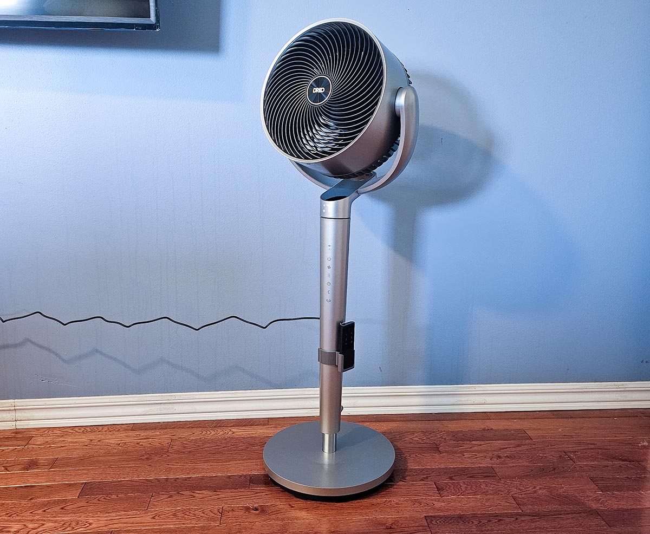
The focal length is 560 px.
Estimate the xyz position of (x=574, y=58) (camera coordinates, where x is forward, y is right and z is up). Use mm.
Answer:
(1625, 720, 600)

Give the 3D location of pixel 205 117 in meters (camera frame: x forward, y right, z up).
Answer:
(1.55, -0.33, 0.41)

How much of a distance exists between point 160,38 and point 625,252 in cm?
150

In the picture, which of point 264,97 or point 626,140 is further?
point 626,140

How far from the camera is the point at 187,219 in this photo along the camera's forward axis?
1.61m

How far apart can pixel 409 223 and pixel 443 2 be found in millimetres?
618

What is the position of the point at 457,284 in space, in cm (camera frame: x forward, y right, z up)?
(172, 40, -5)

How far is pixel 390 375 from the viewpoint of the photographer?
1.74 metres

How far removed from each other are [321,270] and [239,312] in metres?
0.44

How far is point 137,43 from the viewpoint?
1498mm

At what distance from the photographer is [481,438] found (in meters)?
1.61

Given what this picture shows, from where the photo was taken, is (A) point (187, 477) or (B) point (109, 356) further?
(B) point (109, 356)

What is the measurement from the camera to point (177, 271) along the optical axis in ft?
5.36

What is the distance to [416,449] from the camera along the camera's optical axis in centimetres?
155

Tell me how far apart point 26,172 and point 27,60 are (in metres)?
0.29

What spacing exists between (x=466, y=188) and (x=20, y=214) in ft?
4.15

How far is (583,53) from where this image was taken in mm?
1624

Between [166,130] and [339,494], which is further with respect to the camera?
[166,130]

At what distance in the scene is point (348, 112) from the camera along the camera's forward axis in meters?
1.15

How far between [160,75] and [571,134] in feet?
3.90

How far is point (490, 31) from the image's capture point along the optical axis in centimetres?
159
